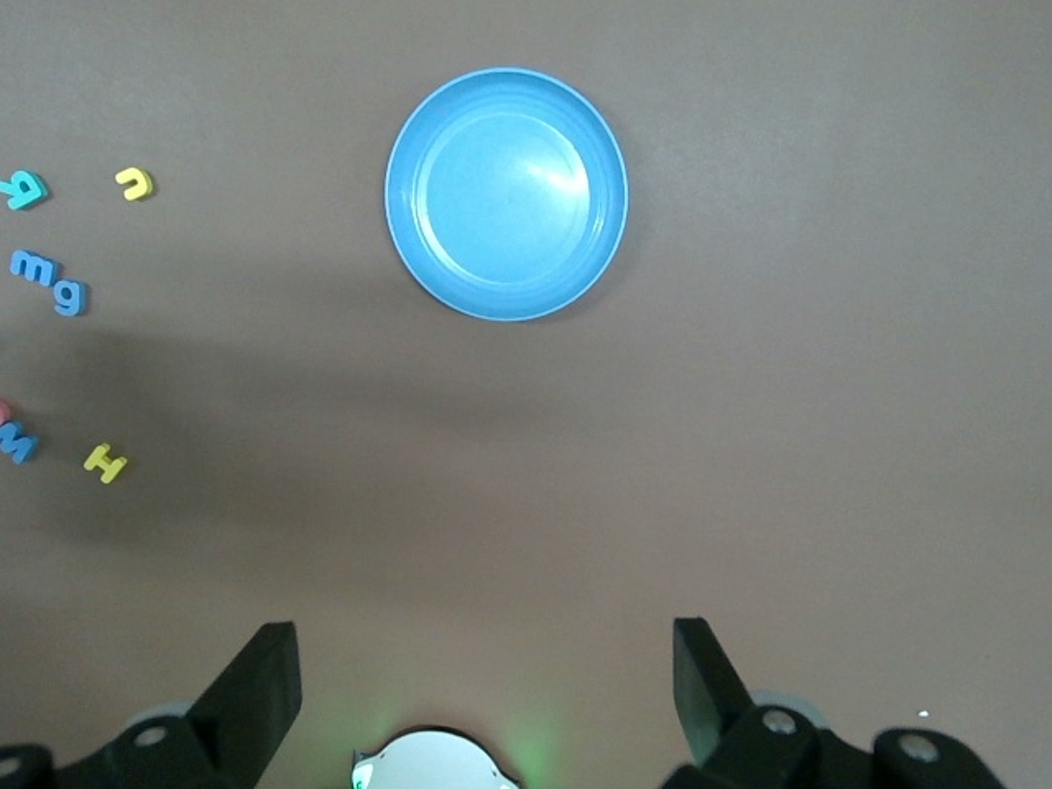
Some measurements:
Question: I need the width of the blue plate @ (505, 168).
Answer: 195 mm

Question: Checking: how far is the blue plate @ (505, 168) from my camera right now?
Answer: 524 mm

